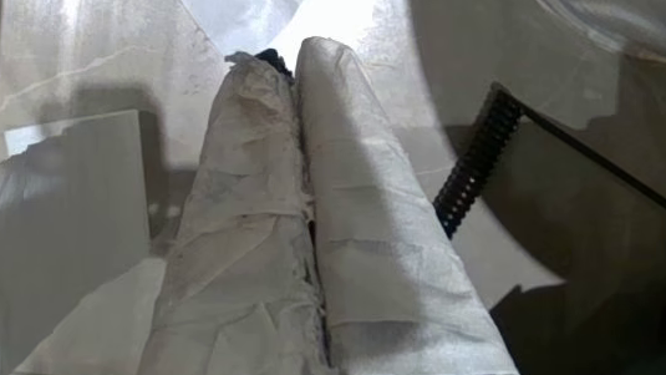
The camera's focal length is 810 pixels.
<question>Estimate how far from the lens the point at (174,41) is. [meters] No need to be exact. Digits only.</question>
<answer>0.60</answer>
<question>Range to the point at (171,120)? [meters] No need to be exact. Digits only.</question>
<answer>0.61</answer>
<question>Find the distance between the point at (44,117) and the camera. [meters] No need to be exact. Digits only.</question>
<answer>0.59</answer>
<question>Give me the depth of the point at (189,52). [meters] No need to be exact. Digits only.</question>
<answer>0.60</answer>
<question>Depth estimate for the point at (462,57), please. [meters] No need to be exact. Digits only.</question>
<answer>0.63</answer>
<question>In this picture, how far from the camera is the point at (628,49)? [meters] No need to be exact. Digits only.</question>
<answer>0.65</answer>
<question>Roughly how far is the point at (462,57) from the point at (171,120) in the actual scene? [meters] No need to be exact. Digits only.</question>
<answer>0.23</answer>
